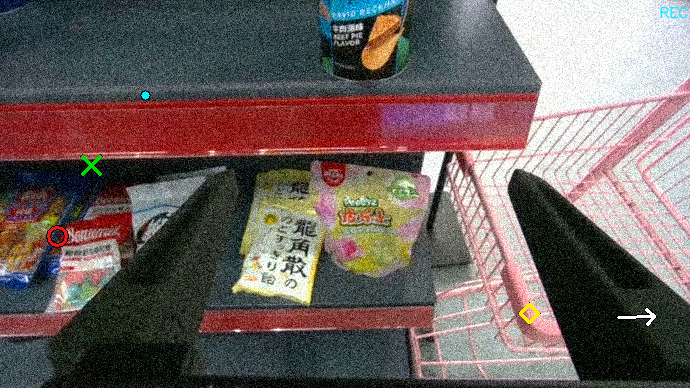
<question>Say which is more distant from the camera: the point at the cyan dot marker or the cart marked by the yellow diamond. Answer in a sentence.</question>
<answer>That would be the cart marked by the yellow diamond.</answer>
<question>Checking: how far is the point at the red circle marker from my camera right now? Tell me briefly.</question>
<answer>Looks like 0.645 metres.</answer>
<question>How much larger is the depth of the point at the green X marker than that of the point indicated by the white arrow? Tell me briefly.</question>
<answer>Roughly 0.630 metres.</answer>
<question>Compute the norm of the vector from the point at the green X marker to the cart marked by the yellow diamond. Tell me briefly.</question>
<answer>Around 0.801 metres, point to point.</answer>
